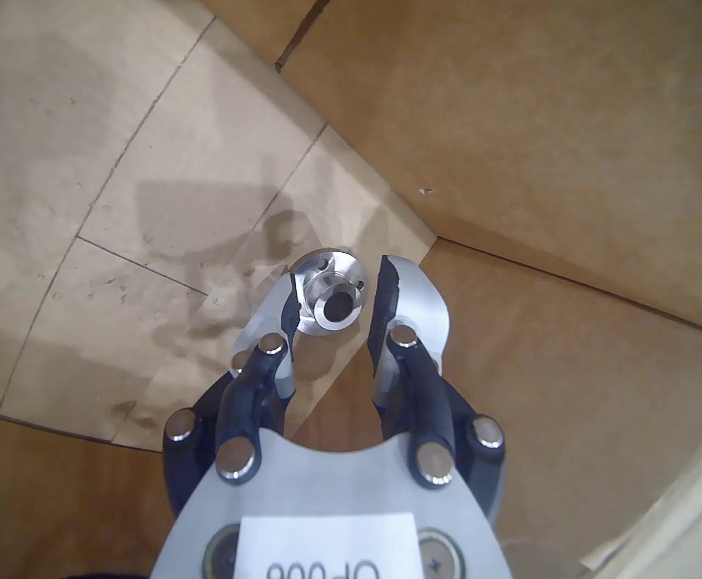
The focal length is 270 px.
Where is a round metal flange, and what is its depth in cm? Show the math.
Location: (330, 278)
Edge pixels: (325, 248), (335, 331)
Apparent span = √((335 − 325)² + (331 − 248)²) = 84 px
Actual span ≈ 4.8 cm
Distance from the camera = focal length × actual span ÷ apparent span = 270 × 4.8 ÷ 84 = 15.4 cm
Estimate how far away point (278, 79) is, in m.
0.12
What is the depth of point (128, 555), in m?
0.11
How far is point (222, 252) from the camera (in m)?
0.14
